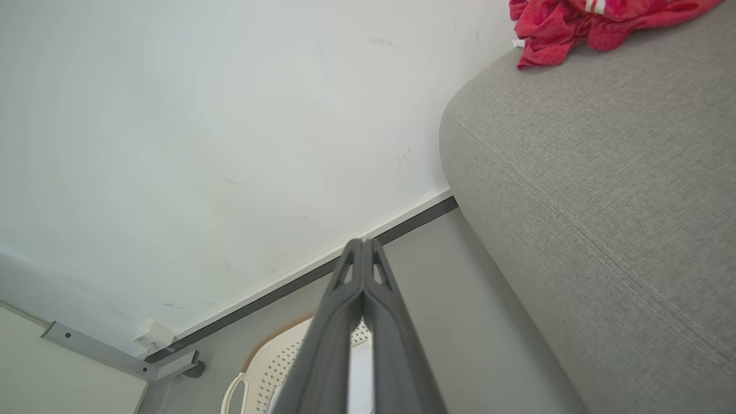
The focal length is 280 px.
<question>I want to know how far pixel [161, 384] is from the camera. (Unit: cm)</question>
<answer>about 85.1 centimetres</answer>
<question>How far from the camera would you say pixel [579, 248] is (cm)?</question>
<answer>about 20.2 centimetres</answer>
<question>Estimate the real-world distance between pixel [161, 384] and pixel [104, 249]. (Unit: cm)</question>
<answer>about 46.2 centimetres</answer>
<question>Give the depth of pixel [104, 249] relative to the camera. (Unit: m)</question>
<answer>about 0.708 metres</answer>
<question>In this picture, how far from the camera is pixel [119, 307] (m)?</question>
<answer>about 0.847 metres</answer>
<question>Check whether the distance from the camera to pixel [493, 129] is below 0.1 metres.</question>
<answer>no</answer>
